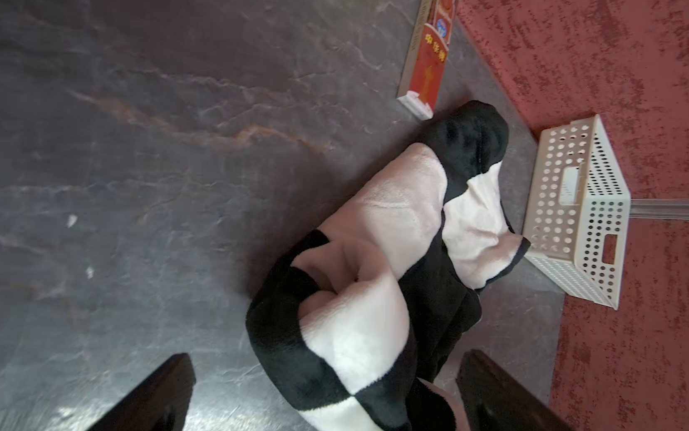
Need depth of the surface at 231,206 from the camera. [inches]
The camera is 7.9 inches from the surface at 231,206.
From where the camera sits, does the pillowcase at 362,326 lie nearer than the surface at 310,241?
Yep
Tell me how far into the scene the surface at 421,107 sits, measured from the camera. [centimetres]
The camera is 31.4 centimetres from the surface at 421,107.
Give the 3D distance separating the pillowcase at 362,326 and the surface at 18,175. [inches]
About 7.9 inches.
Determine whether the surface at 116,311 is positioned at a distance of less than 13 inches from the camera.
Yep
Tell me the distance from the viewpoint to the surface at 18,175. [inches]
It's 5.2 inches away.
